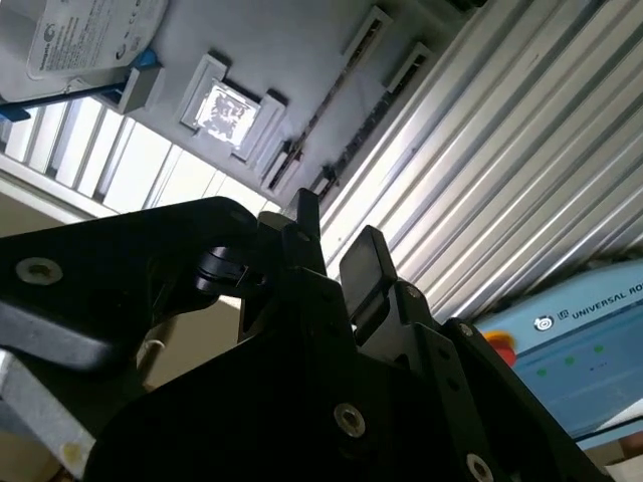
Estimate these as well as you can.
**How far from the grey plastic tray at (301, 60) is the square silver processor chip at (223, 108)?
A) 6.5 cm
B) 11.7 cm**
A

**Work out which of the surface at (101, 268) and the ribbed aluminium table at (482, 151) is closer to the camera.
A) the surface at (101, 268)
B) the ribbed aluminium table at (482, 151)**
A

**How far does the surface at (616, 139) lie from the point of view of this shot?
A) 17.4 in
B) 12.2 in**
B

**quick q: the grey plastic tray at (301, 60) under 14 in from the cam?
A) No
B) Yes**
B

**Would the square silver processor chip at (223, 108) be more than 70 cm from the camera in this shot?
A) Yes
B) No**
B

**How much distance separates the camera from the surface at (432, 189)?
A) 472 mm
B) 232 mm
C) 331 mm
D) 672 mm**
C

